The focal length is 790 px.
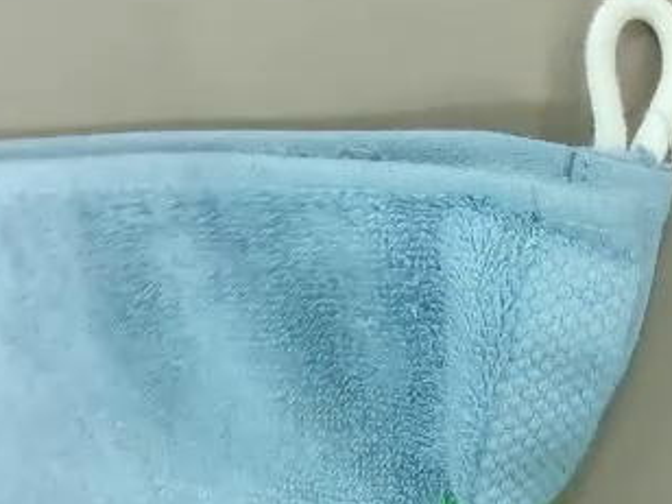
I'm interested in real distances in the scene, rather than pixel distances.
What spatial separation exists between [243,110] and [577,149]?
6.4cm

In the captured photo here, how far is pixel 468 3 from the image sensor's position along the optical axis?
0.139 m

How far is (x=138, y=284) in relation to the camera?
0.152 m

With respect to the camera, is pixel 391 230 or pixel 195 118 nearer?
pixel 391 230

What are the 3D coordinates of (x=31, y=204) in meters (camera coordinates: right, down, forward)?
(-0.063, -0.011, 0.155)

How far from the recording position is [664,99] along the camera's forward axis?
12.7cm

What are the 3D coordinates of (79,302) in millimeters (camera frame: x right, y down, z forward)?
(-53, 9, 156)

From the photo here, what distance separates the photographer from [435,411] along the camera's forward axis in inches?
5.41

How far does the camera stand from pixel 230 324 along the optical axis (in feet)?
0.485

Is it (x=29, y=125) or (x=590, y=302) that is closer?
(x=590, y=302)

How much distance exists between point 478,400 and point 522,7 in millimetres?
71

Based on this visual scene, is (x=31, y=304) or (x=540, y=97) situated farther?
(x=31, y=304)

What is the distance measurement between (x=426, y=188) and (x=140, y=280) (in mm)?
60

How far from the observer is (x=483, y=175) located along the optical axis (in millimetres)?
125

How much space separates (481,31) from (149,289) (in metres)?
0.079

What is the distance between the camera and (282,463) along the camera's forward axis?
0.492ft

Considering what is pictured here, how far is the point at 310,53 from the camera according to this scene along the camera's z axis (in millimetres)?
147
